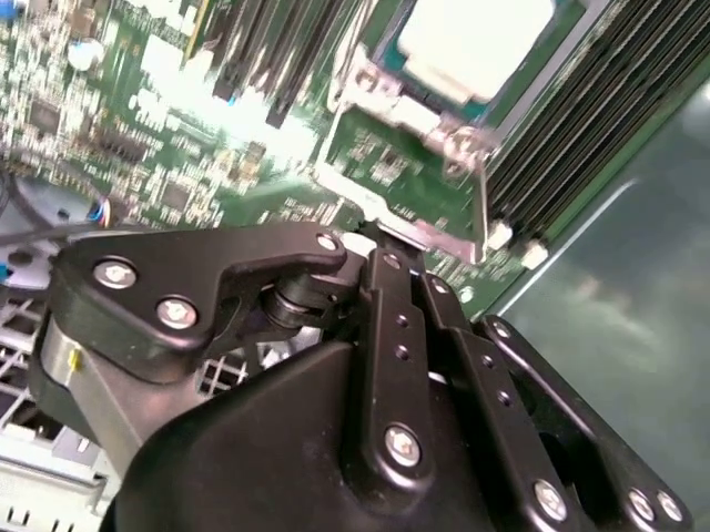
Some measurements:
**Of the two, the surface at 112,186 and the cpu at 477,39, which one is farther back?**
That would be the surface at 112,186.

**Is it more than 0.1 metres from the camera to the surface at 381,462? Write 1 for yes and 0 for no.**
0

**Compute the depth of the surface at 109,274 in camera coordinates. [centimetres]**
I'd say 7.2 centimetres.

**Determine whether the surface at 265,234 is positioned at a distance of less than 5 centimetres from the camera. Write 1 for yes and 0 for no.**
0

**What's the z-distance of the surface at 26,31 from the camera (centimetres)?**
Close to 16.3 centimetres.

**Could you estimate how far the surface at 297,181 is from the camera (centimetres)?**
Estimated at 19.5 centimetres.

